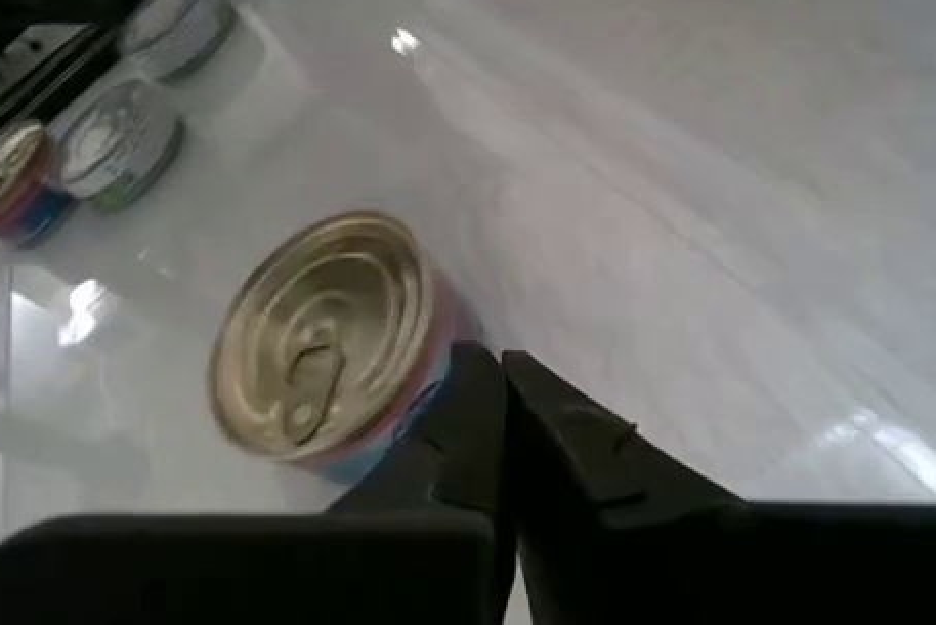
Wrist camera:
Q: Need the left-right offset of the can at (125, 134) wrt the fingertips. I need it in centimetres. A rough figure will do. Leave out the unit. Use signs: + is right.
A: -20
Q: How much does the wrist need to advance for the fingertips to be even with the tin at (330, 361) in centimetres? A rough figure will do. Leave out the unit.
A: 8
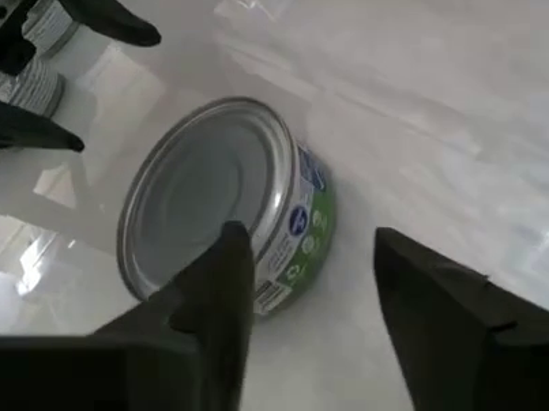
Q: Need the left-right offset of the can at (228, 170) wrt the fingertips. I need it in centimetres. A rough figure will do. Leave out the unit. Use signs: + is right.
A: -3
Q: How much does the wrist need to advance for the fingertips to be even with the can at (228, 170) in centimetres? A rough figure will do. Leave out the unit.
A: 5
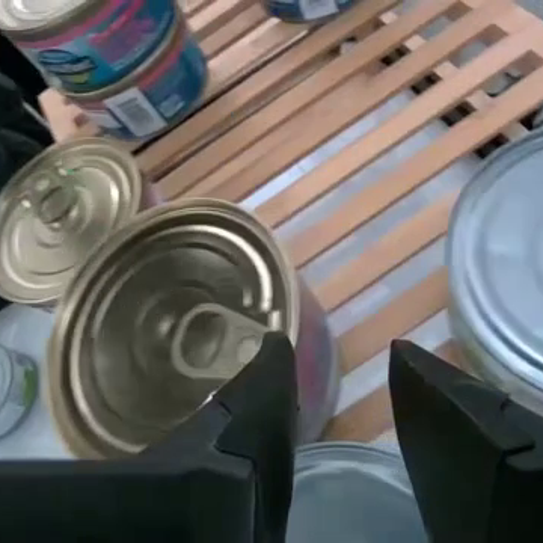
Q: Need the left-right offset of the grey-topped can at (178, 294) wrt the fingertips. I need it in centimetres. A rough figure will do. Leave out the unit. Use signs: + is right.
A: -5
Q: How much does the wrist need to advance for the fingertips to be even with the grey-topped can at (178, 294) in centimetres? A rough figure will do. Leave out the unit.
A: 5
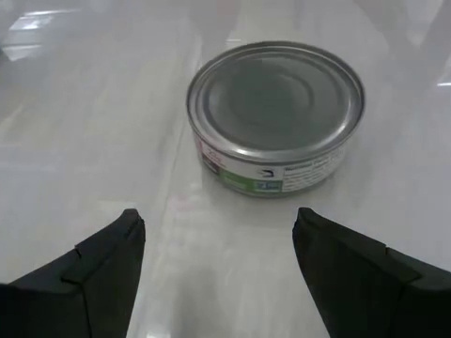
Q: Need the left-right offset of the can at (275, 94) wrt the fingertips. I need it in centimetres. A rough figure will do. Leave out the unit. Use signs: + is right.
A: +3
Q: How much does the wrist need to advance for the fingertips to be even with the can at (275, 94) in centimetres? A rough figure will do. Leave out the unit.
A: 6
